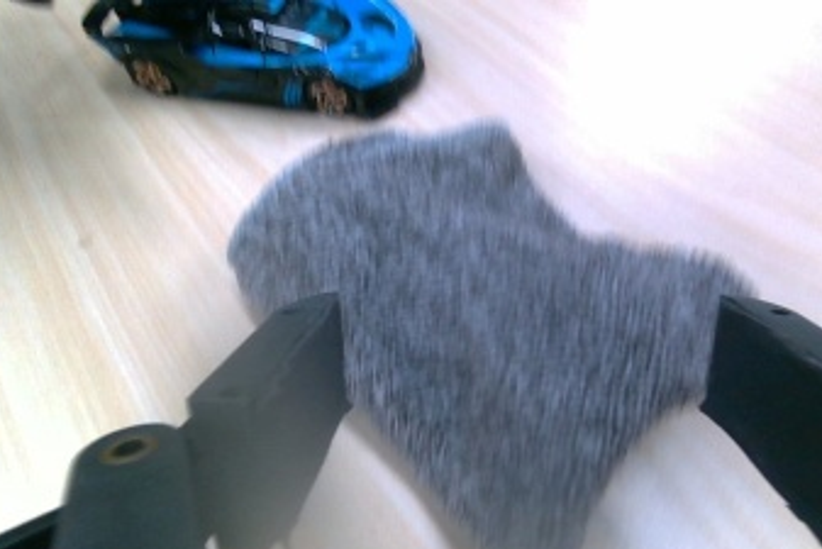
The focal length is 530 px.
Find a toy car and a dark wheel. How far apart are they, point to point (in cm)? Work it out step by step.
Toy car: pixel (323, 54), depth ≈ 23.2 cm
Dark wheel: pixel (147, 76), depth ≈ 25.0 cm
Difference in the image plane ≈ 8.9 cm
Depth difference = 25.0 - 23.2 = 1.8 cm
Total distance = √(difference in the image plane² + depth difference²) = √(8.9² + 1.8²) = 9.1 cm
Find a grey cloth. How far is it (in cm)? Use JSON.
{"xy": [528, 333], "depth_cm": 17.1}
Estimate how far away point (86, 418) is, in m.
0.173
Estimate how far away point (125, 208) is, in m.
0.221
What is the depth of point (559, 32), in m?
0.276
